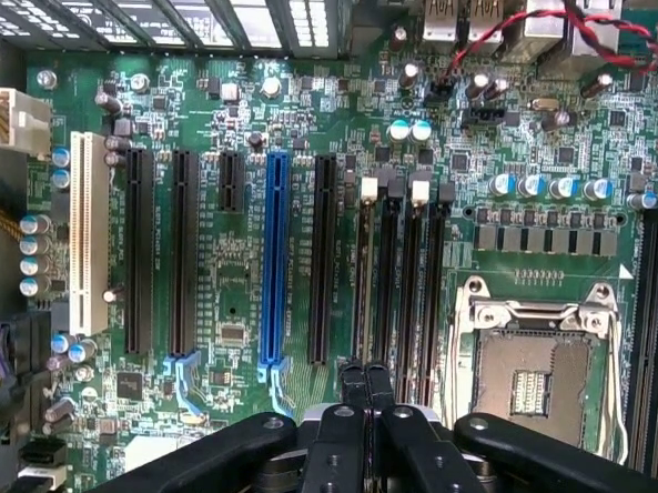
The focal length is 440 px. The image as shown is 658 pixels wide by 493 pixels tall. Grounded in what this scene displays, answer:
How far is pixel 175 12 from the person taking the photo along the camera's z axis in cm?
15.5

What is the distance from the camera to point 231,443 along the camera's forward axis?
9.3 cm

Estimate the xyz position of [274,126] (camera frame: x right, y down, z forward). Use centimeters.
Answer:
(-2.4, -5.2, 19.1)

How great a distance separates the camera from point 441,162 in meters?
0.190

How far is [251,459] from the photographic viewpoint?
0.307ft

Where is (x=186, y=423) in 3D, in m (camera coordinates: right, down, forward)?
(-0.065, 0.081, 0.198)

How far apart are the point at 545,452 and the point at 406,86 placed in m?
0.148

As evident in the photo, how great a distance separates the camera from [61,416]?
0.194 metres

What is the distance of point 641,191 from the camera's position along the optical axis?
18.8cm

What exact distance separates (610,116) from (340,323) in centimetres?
14.7

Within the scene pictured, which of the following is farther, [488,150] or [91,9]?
[488,150]

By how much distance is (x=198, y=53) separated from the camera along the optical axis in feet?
0.623

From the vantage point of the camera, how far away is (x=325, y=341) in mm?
190

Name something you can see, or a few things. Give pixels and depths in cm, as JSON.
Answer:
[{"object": "open processor socket", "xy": [530, 385], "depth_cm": 19.2}]

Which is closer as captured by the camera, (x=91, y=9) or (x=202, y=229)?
(x=91, y=9)

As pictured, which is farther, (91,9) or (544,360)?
(544,360)

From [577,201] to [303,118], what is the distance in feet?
0.408

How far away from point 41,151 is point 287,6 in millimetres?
125
